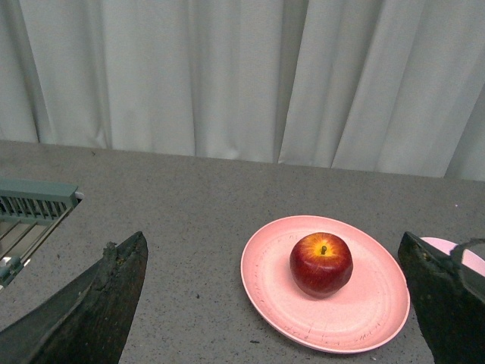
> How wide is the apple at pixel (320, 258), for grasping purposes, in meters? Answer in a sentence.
The real width of the apple at pixel (320, 258) is roughly 0.079 meters.
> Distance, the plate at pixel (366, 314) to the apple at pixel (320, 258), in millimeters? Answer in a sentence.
A string stretched from the plate at pixel (366, 314) to the apple at pixel (320, 258) would measure 101 millimeters.
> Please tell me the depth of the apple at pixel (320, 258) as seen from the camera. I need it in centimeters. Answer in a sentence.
The distance from the camera to the apple at pixel (320, 258) is 37.7 centimeters.
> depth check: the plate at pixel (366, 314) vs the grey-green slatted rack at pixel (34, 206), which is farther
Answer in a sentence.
As for the plate at pixel (366, 314) and the grey-green slatted rack at pixel (34, 206), the farther away is the grey-green slatted rack.
